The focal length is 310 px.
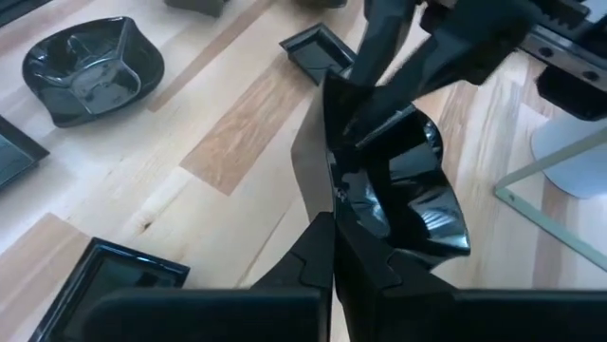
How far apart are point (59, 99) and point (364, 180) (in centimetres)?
22.0

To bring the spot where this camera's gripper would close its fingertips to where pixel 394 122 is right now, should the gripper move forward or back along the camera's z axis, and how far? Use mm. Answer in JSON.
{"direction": "forward", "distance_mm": 40}

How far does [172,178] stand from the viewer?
232mm

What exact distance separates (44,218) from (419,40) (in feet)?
1.335

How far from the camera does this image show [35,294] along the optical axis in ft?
0.598

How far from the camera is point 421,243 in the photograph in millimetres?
142

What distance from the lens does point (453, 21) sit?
0.128 m

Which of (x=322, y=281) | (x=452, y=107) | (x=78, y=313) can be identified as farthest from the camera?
(x=452, y=107)

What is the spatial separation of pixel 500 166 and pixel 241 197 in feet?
0.888

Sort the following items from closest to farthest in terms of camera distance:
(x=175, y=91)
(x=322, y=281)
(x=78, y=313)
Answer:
(x=322, y=281), (x=78, y=313), (x=175, y=91)

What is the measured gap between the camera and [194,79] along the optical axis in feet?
0.903

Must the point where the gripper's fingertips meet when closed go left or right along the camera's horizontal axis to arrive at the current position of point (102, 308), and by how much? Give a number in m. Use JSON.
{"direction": "left", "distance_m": 0.034}

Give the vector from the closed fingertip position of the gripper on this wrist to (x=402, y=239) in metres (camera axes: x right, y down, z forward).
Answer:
(0.035, 0.012, 0.034)

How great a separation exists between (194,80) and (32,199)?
148mm

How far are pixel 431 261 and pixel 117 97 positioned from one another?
0.241 m

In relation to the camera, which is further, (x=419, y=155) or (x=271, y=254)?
(x=271, y=254)

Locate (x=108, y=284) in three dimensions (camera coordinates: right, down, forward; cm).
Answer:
(-11.9, 6.8, 18.7)

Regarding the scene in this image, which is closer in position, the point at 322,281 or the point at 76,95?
the point at 322,281

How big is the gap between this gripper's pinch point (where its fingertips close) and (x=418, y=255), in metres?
0.054

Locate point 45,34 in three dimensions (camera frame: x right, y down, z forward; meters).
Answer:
(-0.216, -0.116, 0.256)

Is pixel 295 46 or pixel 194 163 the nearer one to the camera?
pixel 194 163

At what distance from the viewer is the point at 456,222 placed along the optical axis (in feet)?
0.481

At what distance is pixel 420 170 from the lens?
6.08 inches

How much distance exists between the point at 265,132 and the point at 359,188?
0.466ft

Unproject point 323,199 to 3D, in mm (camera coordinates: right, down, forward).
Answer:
(8, 10, 119)

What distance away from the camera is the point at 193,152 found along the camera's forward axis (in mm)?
245

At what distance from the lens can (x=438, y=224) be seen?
0.146 m
